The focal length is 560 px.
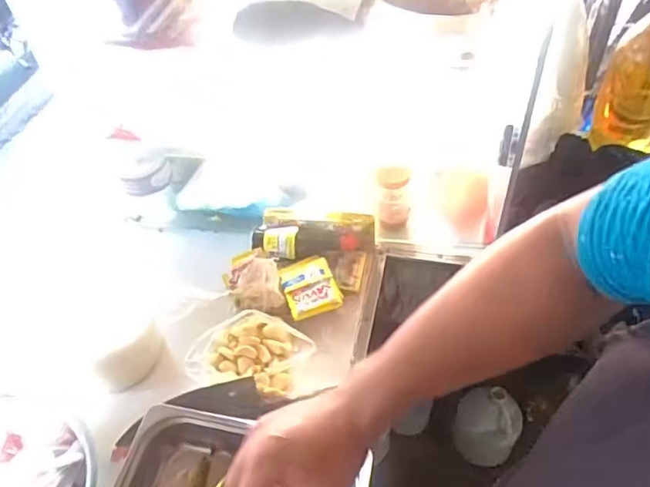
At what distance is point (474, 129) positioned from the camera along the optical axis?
74.1 centimetres

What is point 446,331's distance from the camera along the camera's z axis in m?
0.451

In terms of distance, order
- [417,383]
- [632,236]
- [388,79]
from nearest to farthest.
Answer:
[632,236] < [417,383] < [388,79]

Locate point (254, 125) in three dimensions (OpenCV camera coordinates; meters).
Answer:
(-0.095, -0.160, 0.760)

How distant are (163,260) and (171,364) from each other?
0.798 feet

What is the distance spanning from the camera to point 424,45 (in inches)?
24.74

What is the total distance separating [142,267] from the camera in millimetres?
945

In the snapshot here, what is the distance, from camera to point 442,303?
1.476 ft

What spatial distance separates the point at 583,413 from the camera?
0.314m

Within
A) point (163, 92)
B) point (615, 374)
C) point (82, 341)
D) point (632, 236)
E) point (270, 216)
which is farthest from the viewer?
point (82, 341)

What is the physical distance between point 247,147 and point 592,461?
2.037 ft

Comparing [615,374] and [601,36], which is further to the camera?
[601,36]

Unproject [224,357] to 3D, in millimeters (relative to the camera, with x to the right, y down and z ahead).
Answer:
(-130, 148, 728)

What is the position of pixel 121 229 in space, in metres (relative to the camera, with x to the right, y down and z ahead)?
(-0.342, -0.024, 0.942)

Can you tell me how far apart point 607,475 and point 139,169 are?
0.799 m

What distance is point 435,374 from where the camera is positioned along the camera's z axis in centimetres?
46.2

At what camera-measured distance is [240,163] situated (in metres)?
0.822

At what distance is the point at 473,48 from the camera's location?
640mm

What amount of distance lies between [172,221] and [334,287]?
308 mm

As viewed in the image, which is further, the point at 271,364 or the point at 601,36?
the point at 601,36

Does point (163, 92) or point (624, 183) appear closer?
point (624, 183)

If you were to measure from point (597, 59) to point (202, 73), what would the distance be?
30.02 inches

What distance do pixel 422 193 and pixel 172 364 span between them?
0.429 metres
